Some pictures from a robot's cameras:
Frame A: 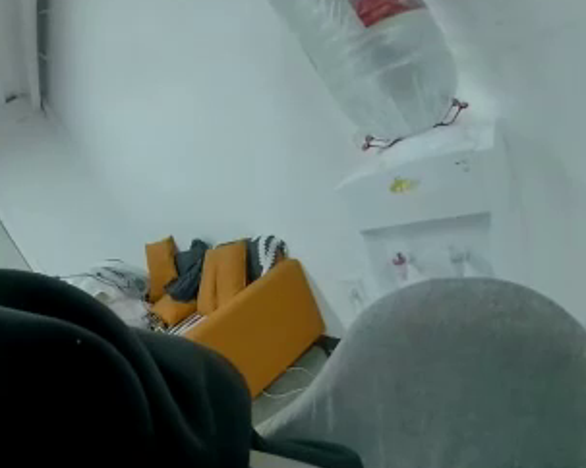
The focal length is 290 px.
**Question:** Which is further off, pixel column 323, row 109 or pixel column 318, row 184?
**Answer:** Pixel column 318, row 184.

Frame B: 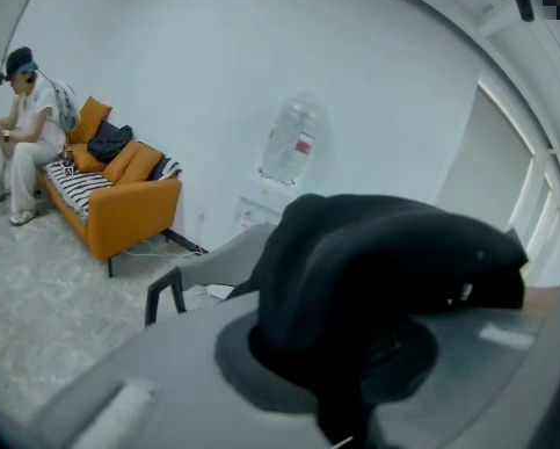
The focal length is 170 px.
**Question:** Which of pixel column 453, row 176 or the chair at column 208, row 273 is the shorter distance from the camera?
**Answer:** The chair at column 208, row 273.

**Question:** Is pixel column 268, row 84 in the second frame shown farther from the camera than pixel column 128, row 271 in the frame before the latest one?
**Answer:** No.

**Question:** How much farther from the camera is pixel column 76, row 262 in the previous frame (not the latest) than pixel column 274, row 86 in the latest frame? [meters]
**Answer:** 1.54 m.

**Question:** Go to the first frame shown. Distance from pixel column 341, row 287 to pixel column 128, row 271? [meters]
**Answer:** 1.47 m.

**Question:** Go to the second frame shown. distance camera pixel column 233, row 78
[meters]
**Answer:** 1.01 m.

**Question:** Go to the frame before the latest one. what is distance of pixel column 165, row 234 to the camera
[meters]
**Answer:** 2.18 m.

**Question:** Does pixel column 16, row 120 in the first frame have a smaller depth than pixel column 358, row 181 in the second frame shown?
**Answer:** No.

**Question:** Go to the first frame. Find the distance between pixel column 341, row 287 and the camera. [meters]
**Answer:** 1.24 m.

